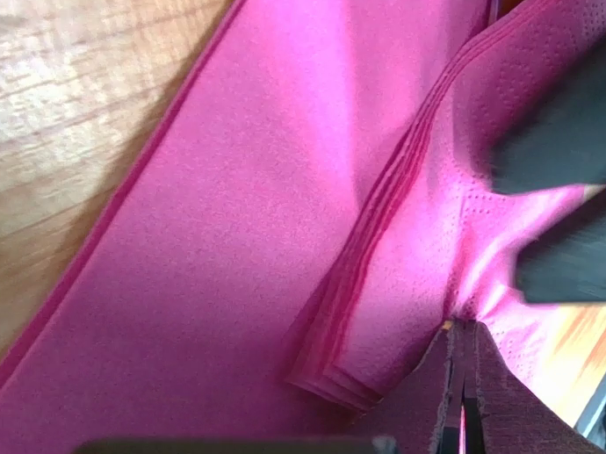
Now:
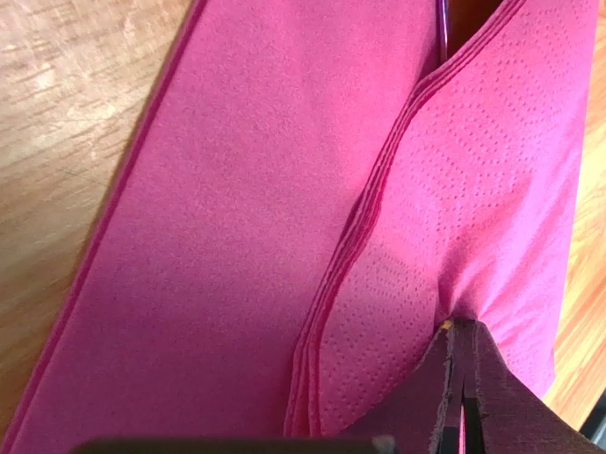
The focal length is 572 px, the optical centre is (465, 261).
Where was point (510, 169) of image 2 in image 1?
[518, 203]
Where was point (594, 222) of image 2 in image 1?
hidden
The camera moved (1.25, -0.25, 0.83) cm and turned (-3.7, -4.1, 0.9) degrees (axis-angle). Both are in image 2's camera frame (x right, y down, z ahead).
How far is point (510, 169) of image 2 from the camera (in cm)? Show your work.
Match in image 1: (518, 203)
Lens distortion: small
With the camera's turn undone = (518, 203) rotated by (3.7, 4.1, -0.9) degrees = (559, 163)
Shift in x = 559 - 510 = 49 px
Pixels from centre = 559 - 465 = 94 px
Depth = (focal length × move right - pixels from centre × move ahead) / shift = (572 × 1.25 - 94 × 0.83) / 49 = (715 - 78.02) / 49 = 636.98 / 49 = 13.0 cm
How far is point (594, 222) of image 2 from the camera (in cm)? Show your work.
Match in image 1: hidden, so can't triangulate
Depth ≈ 22.7 cm
